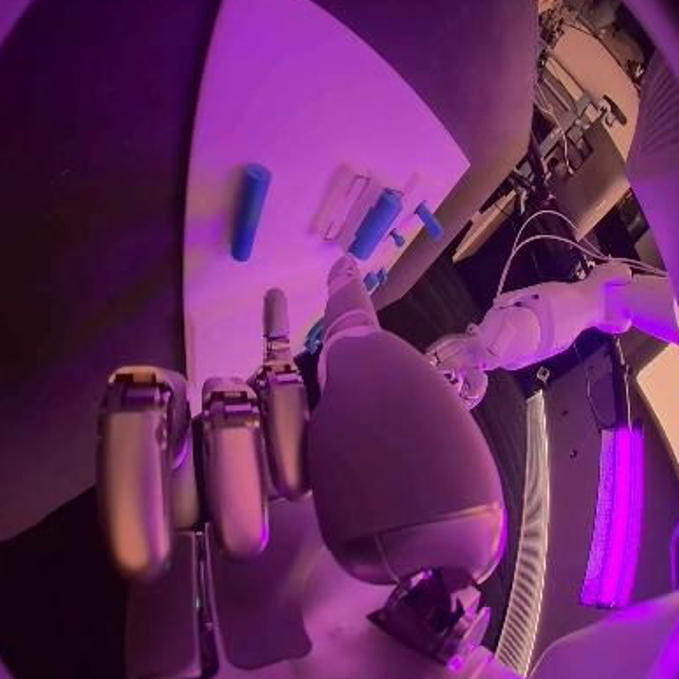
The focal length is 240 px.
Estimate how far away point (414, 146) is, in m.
0.178
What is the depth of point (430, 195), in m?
0.278
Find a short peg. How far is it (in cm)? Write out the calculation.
Position in the image: (250, 211)
Endpoints: (235, 258), (259, 166)
Apparent span = √((259 - 235)² + (258 - 166)²) = 95 px
Actual span ≈ 4.7 cm
Depth = focal length · actual span / apparent span = 240 · 4.7 / 95 = 11.9 cm
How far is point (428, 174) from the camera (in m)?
0.233
